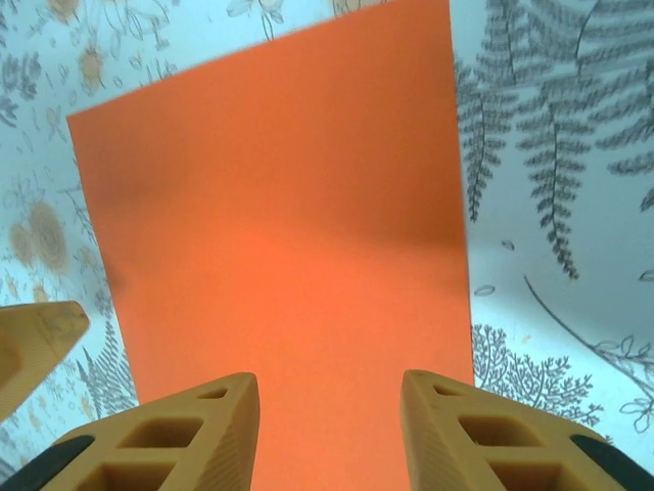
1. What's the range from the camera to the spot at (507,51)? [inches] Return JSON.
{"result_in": 3.8}
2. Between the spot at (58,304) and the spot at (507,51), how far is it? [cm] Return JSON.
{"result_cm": 21.3}
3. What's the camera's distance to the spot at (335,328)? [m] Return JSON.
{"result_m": 0.145}
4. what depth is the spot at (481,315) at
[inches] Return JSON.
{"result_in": 4.5}
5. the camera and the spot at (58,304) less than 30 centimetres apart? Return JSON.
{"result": true}
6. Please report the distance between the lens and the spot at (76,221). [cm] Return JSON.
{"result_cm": 22.5}
